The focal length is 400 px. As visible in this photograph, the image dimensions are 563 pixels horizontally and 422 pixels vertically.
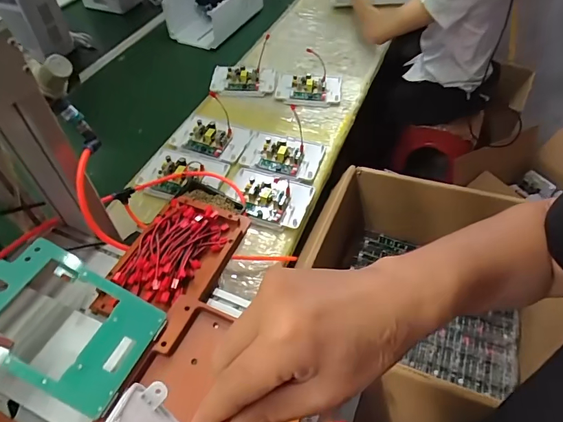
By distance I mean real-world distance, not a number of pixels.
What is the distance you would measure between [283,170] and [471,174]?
933 millimetres

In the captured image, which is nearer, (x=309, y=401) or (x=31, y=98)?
(x=309, y=401)

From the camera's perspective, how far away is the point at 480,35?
1183mm

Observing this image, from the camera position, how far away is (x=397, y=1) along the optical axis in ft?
4.591

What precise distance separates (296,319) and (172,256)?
1.411 ft

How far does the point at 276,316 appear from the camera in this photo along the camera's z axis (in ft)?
0.665

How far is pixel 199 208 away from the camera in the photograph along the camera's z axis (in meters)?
0.670

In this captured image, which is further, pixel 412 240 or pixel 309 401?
pixel 412 240

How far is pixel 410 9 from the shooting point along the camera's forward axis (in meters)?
1.130

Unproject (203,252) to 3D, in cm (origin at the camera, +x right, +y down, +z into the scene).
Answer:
(-12.0, 6.4, 61.9)

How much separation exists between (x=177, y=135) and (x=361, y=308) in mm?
885

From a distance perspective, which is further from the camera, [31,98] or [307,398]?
[31,98]

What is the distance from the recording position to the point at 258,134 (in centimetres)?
97.1

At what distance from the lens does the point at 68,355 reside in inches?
20.03

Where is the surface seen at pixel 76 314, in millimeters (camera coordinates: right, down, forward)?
(-280, 141, 549)

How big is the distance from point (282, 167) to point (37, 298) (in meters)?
0.549

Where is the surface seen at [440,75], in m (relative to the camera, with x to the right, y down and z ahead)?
(0.523, -0.445, 1.303)

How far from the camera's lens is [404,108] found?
136.9 cm

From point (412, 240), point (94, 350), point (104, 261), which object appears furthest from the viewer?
point (412, 240)

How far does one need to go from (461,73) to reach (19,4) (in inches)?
53.44

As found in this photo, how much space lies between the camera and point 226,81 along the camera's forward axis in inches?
46.14

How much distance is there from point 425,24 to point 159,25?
2.905 feet

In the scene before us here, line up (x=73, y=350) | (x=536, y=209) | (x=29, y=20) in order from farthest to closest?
1. (x=29, y=20)
2. (x=73, y=350)
3. (x=536, y=209)
